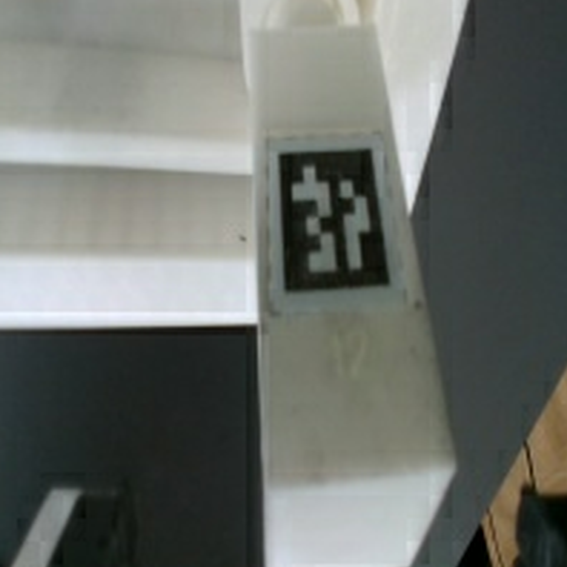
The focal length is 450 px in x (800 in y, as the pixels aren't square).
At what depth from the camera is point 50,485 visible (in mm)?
267

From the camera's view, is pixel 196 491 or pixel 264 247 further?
pixel 196 491

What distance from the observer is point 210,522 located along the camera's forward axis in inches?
12.21

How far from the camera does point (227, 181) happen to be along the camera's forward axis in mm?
166

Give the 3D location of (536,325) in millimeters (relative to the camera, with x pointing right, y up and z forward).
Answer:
(145, -13, 256)

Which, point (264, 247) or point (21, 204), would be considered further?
point (21, 204)

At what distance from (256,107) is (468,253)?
0.153 meters

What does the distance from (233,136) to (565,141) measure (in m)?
0.152

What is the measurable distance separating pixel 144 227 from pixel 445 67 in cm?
10.3

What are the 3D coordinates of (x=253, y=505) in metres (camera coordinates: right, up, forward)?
(-0.020, -0.085, 0.308)

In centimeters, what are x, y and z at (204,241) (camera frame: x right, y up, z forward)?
(-2.8, 0.8, 16.0)

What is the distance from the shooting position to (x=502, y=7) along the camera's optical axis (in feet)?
0.548

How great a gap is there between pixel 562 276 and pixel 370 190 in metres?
0.195

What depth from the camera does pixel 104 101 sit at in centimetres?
14.7

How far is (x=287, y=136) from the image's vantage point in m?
0.103

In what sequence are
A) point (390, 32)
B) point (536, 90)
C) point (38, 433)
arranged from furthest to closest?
point (38, 433) > point (536, 90) > point (390, 32)

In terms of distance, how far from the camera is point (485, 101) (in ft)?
0.607

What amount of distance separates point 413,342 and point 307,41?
0.055 m

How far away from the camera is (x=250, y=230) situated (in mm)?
164

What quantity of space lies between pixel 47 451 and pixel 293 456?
0.728ft

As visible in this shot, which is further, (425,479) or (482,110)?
(482,110)

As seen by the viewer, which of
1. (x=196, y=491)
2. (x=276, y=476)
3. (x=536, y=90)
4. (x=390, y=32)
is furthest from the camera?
(x=196, y=491)

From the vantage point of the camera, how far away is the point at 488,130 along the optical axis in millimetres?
192
